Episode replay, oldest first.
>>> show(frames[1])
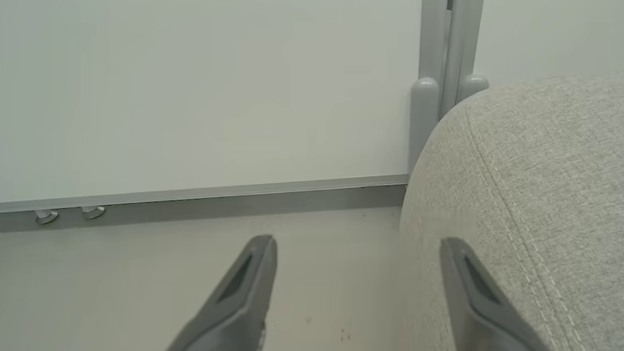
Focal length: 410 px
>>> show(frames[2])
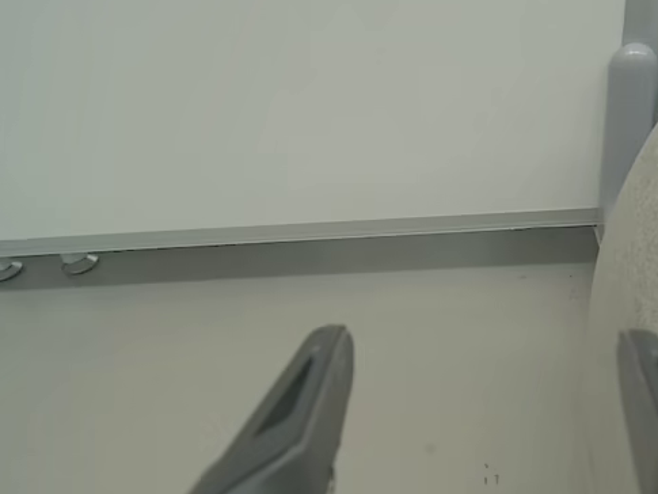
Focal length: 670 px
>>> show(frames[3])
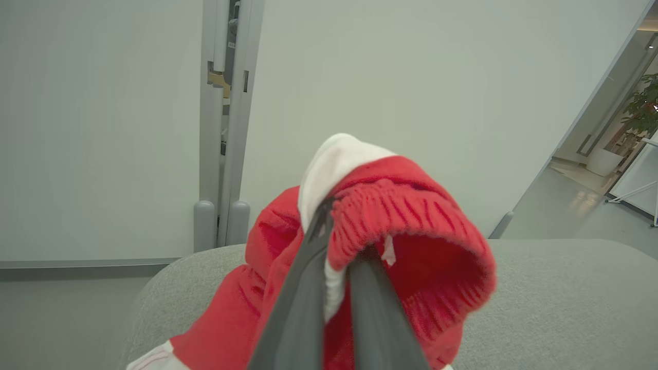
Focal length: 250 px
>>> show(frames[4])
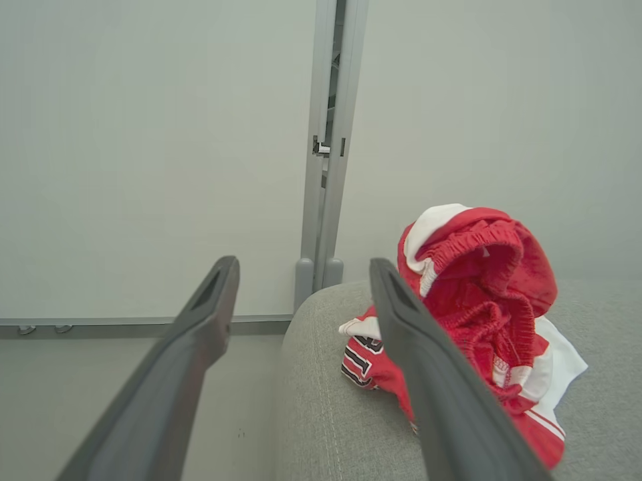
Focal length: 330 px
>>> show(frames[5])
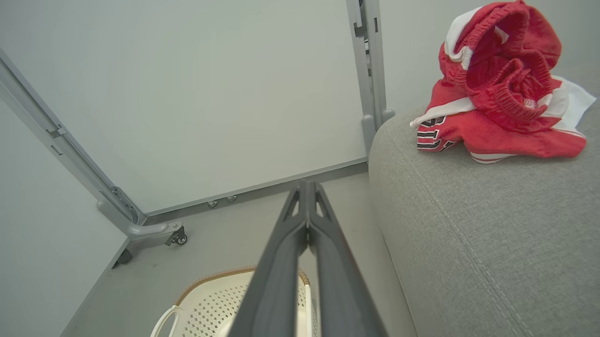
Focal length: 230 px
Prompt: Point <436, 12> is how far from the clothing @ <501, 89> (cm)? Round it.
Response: 51 centimeters

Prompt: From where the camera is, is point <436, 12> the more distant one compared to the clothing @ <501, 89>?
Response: Yes

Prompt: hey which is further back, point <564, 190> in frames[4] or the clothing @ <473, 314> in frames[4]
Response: Point <564, 190> in frames[4]

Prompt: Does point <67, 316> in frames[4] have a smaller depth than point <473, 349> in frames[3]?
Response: No

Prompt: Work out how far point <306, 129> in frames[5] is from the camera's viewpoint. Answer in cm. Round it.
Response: 76 centimeters

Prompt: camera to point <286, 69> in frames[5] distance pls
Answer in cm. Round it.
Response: 66 centimeters

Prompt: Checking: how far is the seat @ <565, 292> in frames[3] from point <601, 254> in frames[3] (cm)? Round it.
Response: 26 centimeters

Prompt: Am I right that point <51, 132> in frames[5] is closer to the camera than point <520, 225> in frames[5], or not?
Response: No

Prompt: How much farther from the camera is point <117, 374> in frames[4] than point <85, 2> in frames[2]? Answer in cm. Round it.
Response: 9 centimeters

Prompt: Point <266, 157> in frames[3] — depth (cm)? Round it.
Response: 50 centimeters

